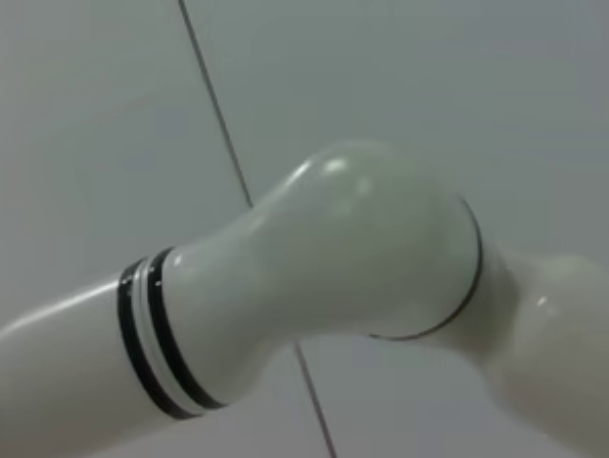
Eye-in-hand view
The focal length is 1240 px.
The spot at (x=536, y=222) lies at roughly 85.6 cm from the camera.
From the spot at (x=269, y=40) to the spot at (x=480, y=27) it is 14.8 cm.
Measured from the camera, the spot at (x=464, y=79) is 85.8 cm away.
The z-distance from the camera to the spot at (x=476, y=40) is 85.9 cm.
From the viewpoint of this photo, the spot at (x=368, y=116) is 85.6 cm away.
